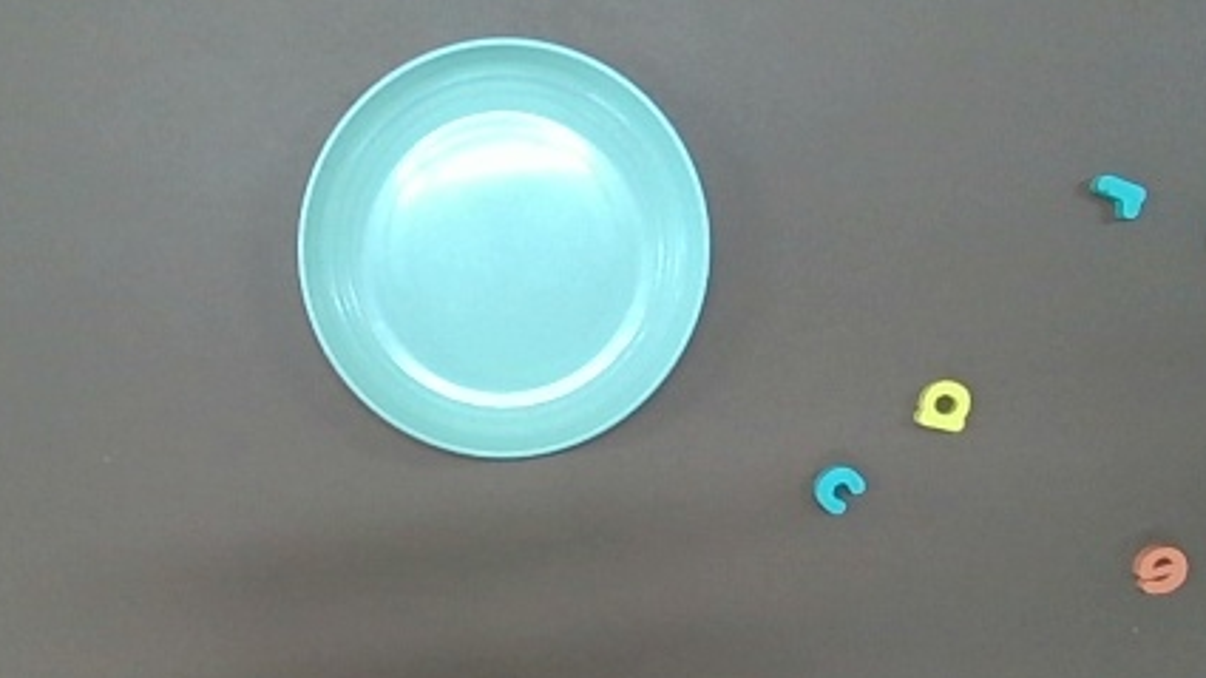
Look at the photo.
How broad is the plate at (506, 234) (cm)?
19.5
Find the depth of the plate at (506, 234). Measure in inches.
21.4
